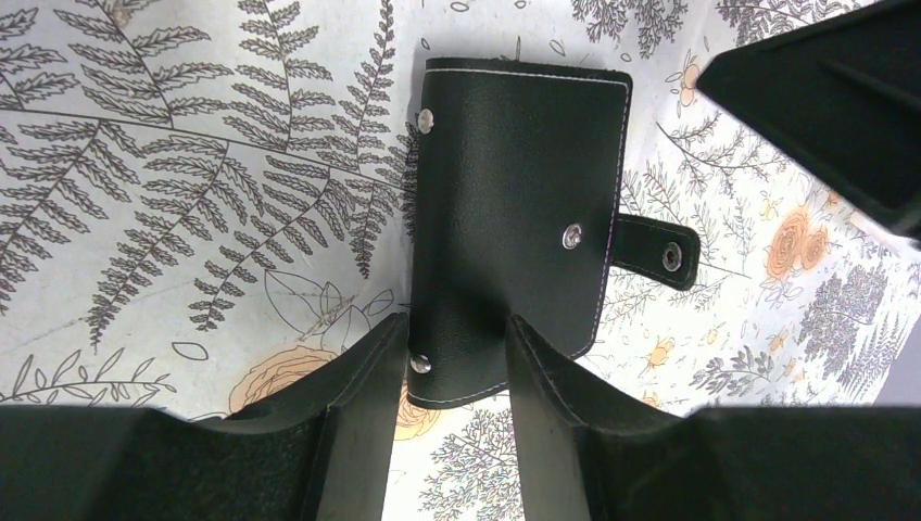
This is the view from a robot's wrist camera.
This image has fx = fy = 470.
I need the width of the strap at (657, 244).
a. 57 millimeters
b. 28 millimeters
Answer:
b.
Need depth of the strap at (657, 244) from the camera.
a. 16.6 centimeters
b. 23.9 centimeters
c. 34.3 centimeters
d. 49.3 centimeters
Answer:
a.
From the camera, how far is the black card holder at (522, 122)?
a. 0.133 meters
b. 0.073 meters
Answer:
a.
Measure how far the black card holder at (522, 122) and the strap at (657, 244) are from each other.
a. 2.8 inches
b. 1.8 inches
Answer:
a.
